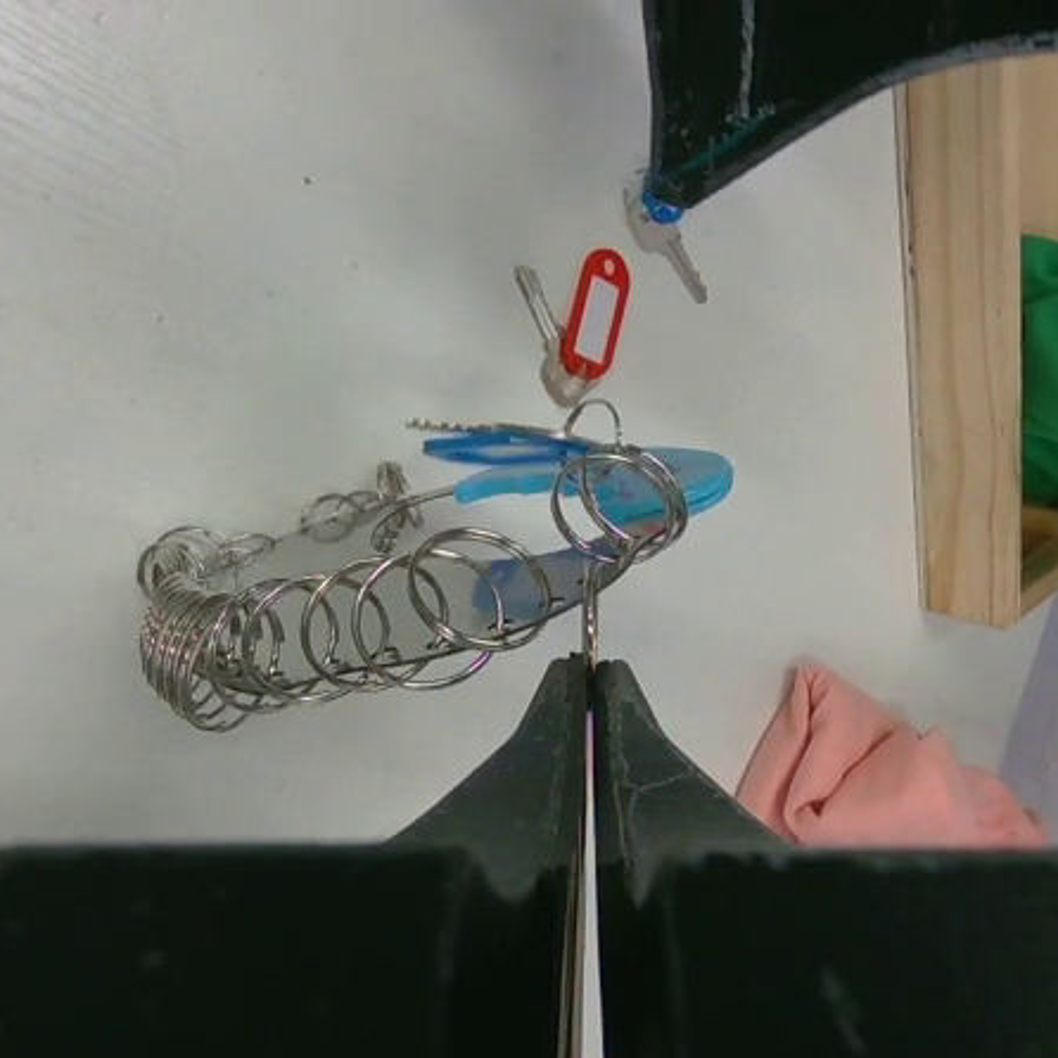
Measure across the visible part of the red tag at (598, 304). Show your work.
Physical size ~ 4.9 cm
Edge pixels: (581, 375), (613, 249)
Size in the image = sqrt((613 - 581)**2 + (375 - 249)**2) = 130 px
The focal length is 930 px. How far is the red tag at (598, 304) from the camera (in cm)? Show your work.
Distance from the camera = focal length * physical size / size in the image = 930 * 4.9 / 130 = 35.1 cm
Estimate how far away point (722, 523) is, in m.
0.407
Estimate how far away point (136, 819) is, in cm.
27.0
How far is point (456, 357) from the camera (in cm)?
30.8
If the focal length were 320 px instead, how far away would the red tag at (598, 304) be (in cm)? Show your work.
Distance from the camera = focal length * physical size / size in the image = 320 * 4.9 / 130 = 12.1 cm
